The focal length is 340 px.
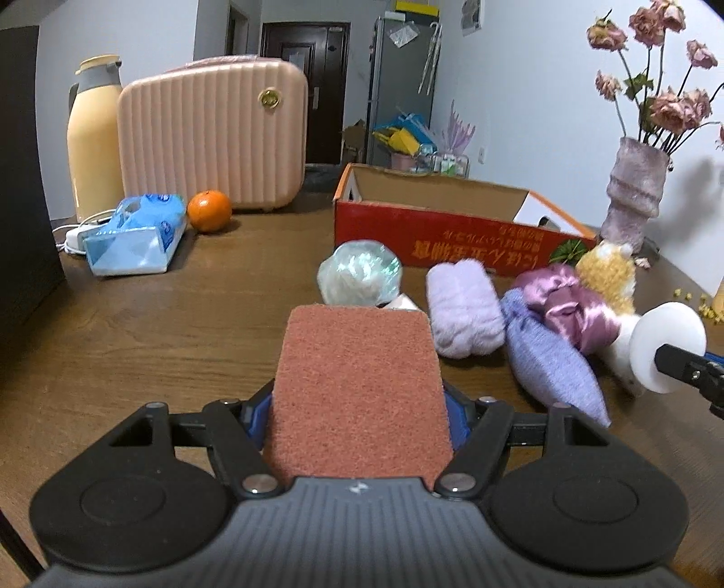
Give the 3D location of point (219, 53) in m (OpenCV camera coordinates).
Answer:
(-1.315, -2.326, 2.319)

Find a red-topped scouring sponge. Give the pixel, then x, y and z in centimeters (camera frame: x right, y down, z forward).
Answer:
(360, 389), at (0.0, 3.4, 12.8)

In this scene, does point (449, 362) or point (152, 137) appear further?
point (152, 137)

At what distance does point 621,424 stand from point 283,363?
0.839ft

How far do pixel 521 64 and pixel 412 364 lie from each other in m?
1.774

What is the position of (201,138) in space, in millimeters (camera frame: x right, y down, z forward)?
(-233, -240, 415)

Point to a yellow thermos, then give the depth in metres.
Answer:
(93, 136), 0.383 metres

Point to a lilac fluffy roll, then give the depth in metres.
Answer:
(464, 310), 0.233 metres

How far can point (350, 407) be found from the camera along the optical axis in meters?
0.121

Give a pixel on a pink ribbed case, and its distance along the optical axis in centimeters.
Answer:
[213, 136], 41.7 centimeters

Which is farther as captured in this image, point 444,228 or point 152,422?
point 444,228

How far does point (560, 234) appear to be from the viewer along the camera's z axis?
1.129 ft

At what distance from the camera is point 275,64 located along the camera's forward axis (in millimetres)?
374

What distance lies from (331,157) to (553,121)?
3910 mm

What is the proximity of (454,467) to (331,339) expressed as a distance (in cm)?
8.9

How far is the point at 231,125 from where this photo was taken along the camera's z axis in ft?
1.353

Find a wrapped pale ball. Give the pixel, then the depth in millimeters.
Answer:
[360,274], 250 millimeters

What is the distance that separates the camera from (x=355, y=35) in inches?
139.21

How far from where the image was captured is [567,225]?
1.364 ft

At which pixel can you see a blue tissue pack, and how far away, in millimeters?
[136,235], 300 millimeters

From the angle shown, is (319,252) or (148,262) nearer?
(148,262)

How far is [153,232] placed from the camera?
30.6 cm

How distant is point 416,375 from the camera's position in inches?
5.27
